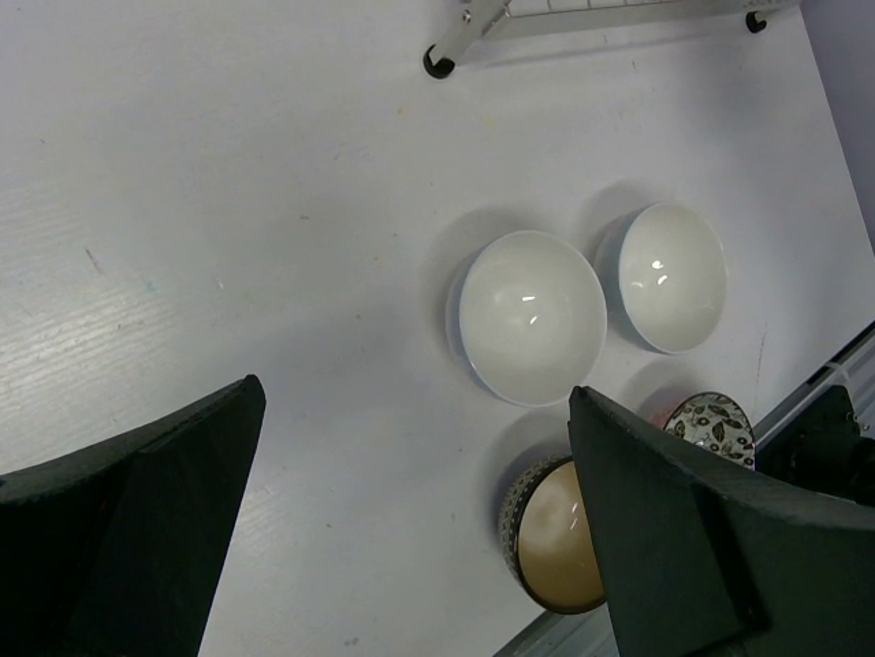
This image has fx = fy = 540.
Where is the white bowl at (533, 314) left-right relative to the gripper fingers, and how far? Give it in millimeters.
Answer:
79 millimetres to the right
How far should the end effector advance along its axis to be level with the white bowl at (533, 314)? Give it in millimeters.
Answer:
around 192 millimetres
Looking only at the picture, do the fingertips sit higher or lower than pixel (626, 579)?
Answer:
higher
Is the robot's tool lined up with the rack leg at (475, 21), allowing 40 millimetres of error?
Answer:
yes
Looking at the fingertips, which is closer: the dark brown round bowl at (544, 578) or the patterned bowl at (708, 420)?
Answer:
the dark brown round bowl
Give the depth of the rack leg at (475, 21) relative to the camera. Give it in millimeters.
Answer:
around 341 millimetres
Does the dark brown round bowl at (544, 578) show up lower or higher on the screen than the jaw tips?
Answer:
lower
